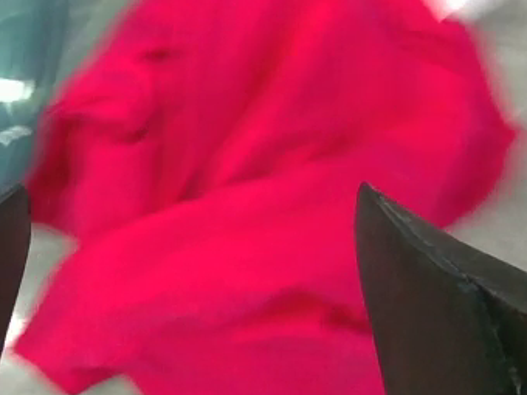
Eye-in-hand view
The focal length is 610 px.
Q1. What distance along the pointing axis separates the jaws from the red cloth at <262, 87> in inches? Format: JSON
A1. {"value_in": 5.1}

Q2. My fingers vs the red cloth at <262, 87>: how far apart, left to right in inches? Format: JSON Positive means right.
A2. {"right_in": 1.2}

